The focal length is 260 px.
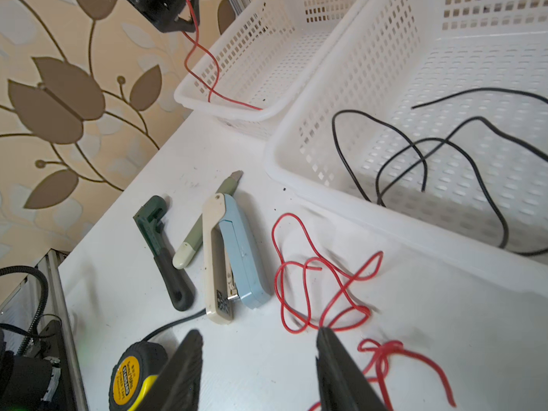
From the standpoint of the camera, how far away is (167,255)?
0.38 meters

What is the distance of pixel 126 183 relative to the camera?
63.0 cm

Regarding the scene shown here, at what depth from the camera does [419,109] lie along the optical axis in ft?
1.06

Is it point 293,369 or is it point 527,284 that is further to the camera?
point 293,369

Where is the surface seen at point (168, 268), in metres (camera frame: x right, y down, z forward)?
(-0.150, 0.083, 0.362)

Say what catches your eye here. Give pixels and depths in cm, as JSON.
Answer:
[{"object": "stapler", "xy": [233, 259], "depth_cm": 29.6}]

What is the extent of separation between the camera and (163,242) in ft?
1.33

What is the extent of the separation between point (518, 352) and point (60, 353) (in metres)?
0.53

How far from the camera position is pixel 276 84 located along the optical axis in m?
0.49

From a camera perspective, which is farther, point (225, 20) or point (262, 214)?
point (225, 20)

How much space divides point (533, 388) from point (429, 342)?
0.06 m

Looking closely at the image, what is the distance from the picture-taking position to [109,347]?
0.36 m

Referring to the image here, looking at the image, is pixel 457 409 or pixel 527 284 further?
pixel 457 409

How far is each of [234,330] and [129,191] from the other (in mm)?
405

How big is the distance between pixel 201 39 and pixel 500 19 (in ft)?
1.93

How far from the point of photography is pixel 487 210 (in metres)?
0.24

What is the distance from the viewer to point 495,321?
0.21 m

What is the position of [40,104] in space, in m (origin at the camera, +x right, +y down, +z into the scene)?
(-0.451, -0.182, 0.467)
